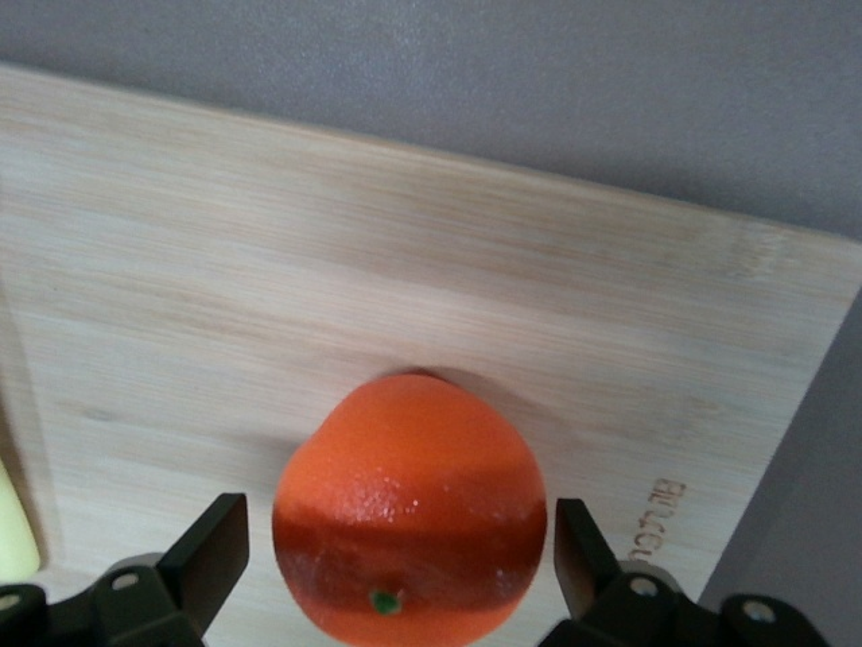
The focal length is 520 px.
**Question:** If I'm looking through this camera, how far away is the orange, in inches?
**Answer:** ~4.7 in.

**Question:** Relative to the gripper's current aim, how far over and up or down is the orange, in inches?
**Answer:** Right by 0.2 in and up by 1.0 in.

